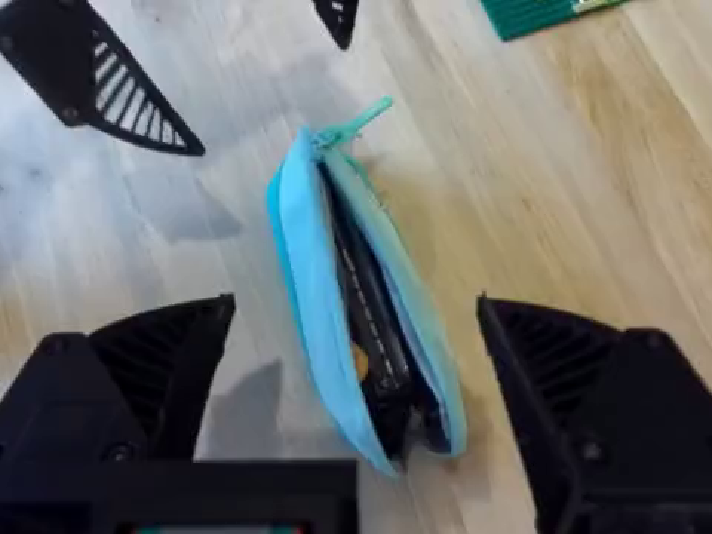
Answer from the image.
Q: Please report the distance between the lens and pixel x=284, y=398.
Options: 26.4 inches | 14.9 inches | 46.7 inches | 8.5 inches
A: 14.9 inches
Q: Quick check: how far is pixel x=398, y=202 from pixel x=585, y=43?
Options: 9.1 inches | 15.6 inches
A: 9.1 inches
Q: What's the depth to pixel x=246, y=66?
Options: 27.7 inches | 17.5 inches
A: 17.5 inches
